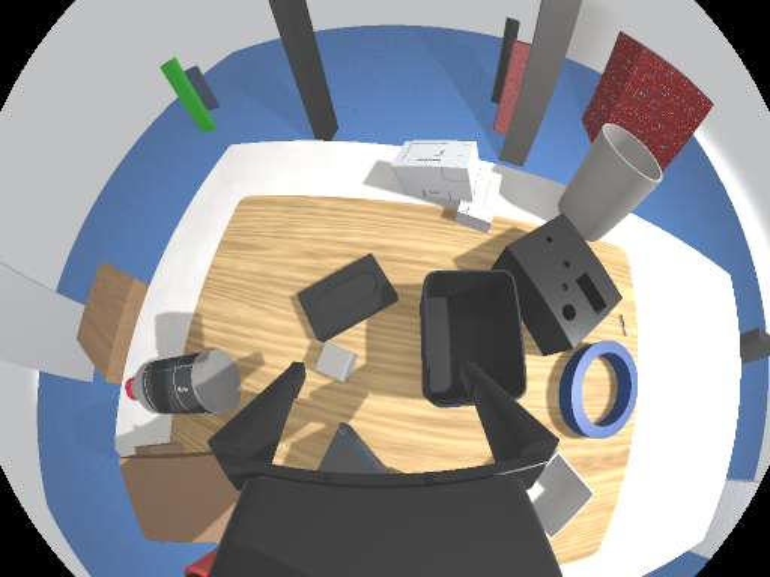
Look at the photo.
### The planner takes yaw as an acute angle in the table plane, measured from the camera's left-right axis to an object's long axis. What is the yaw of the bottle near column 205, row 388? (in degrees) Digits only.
13

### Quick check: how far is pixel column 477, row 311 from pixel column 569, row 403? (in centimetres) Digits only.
13.1

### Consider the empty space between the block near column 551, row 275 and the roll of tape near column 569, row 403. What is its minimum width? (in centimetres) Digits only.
2.0

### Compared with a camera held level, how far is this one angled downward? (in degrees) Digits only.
69

